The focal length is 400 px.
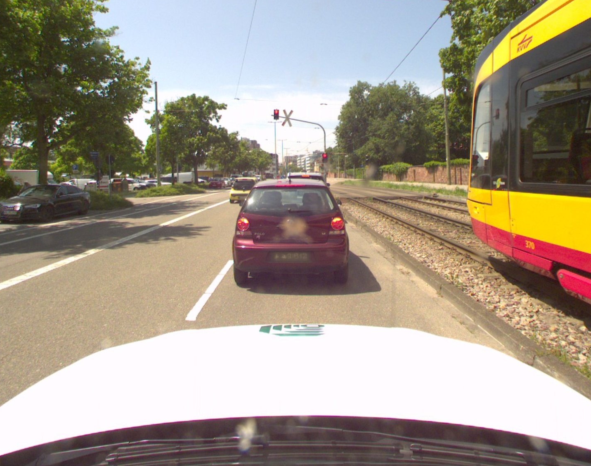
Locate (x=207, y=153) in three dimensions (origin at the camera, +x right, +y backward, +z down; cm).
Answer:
(-1358, -6039, -1220)

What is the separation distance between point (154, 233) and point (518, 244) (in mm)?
8730

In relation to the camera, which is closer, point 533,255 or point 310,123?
point 533,255

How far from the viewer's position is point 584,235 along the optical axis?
12.2 ft

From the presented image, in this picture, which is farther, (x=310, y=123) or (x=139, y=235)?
(x=310, y=123)

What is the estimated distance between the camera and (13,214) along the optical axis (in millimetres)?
14713

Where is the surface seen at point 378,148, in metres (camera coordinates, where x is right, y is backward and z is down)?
(15.69, -74.62, -15.87)

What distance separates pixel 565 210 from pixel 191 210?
15.5 m

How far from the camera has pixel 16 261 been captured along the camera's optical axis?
7496 millimetres

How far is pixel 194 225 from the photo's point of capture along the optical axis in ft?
40.6

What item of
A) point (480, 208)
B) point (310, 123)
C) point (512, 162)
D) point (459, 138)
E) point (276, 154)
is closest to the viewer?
point (480, 208)

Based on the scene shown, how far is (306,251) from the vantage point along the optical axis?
209 inches

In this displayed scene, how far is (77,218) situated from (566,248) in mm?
17383

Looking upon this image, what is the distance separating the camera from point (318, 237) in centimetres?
544

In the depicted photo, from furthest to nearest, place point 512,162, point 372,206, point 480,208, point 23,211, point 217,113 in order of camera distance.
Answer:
point 217,113 > point 372,206 > point 23,211 > point 512,162 > point 480,208

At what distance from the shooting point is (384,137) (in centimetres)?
6826

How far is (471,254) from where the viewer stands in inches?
297

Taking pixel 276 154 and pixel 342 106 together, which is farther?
pixel 342 106

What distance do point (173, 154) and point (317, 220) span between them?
124ft

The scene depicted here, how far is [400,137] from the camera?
64565 mm

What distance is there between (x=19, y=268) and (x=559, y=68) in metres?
8.20

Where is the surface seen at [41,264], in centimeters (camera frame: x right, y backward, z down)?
(-442, -702, 52)

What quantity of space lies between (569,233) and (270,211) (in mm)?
3279
